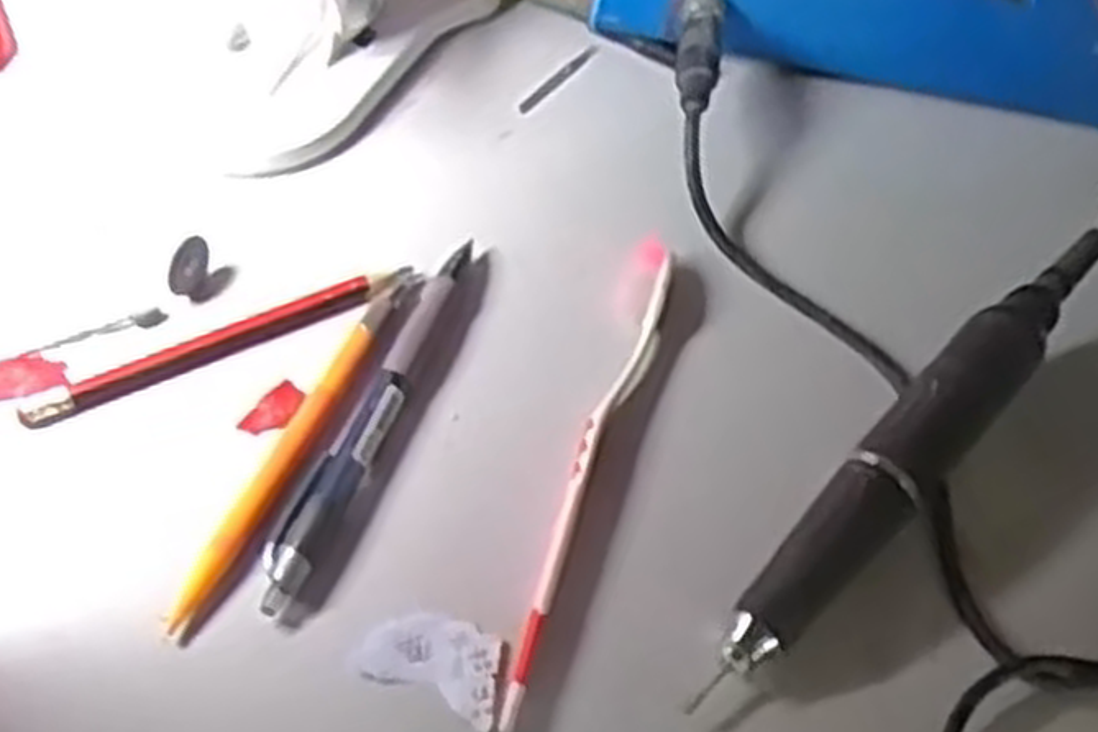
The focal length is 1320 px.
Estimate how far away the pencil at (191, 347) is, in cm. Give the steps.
Opposite edges: (17, 421), (411, 270)
Actual size across the line of sight ≈ 13.2 cm
Size in pixels = √((411 - 17)² + (421 - 270)²) = 422 px
Depth = focal length · actual size / size in pixels = 1320 · 13.2 / 422 = 41.3 cm
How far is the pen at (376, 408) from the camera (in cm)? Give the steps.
Opposite edges: (464, 243), (261, 613)
Actual size across the line of sight ≈ 12.9 cm
Size in pixels = √((464 - 261)² + (613 - 243)²) = 422 px
Depth = focal length · actual size / size in pixels = 1320 · 12.9 / 422 = 40.4 cm
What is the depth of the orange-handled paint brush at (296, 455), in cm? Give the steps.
Opposite edges: (406, 270), (166, 637)
Actual size across the line of sight ≈ 13.2 cm
Size in pixels = √((406 - 166)² + (637 - 270)²) = 439 px
Depth = focal length · actual size / size in pixels = 1320 · 13.2 / 439 = 39.7 cm
